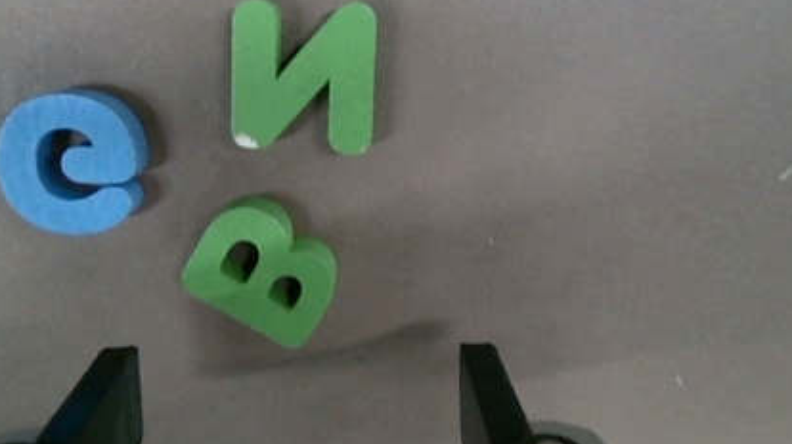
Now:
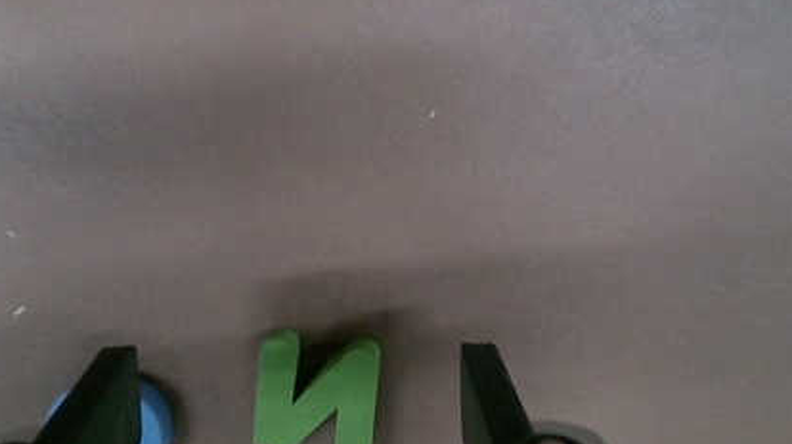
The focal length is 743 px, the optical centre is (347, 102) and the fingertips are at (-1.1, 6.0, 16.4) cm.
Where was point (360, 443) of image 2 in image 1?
[358, 120]
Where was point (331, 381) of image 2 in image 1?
[320, 47]
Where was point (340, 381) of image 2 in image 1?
[330, 46]
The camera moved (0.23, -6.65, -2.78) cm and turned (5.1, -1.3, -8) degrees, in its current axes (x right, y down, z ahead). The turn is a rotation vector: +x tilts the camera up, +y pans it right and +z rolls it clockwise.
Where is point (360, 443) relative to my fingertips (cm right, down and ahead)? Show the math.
Same point in image 1: (358, 120)
Lens distortion: small
With the camera's turn undone = (358, 120) rotated by (-5.1, 1.3, 8) degrees = (368, 189)
Parallax in y = 189 - 443 = -254 px
Pixels from centre = 189 - 102 = 87 px
Depth = (focal length * move down - pixels from centre * move ahead) / parallax = (743 * (-6.65) - 87 * (-2.78)) / (-254) = (-4940.95 - (-241.86)) / (-254) = -4699.09 / (-254) = 18.5 cm
Right of the camera = (x - centre x) * depth / focal length = (360 - 347) * 18.5 / 743 = 0.3 cm
Down from the camera = (y - centre y) * depth / focal length = (443 - 102) * 18.5 / 743 = 8.5 cm
From the fingertips = (right, down, depth) - fingertips = (0.3, 8.5, 18.5) - (-1.1, 6.0, 16.4) = (1.4, 2.5, 2.1) cm
Between the fingers? no
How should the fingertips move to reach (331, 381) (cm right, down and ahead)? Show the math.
Same point in image 1: (320, 47)
Lens distortion: small
With the camera's turn undone = (320, 47) rotated by (-5.1, 1.3, 8) degrees = (340, 111)
Parallax in y = 111 - 381 = -270 px
Pixels from centre = 111 - 102 = 9 px
Depth = (focal length * move down - pixels from centre * move ahead) / parallax = (743 * (-6.65) - 9 * (-2.78)) / (-270) = (-4940.95 - (-25.02)) / (-270) = -4915.93 / (-270) = 18.2 cm
Right of the camera = (x - centre x) * depth / focal length = (331 - 347) * 18.2 / 743 = -0.4 cm
Down from the camera = (y - centre y) * depth / focal length = (381 - 102) * 18.2 / 743 = 6.8 cm
From the fingertips = (right, down, depth) - fingertips = (-0.4, 6.8, 18.2) - (-1.1, 6.0, 16.4) = (0.7, 0.8, 1.8) cm
Between the fingers? no
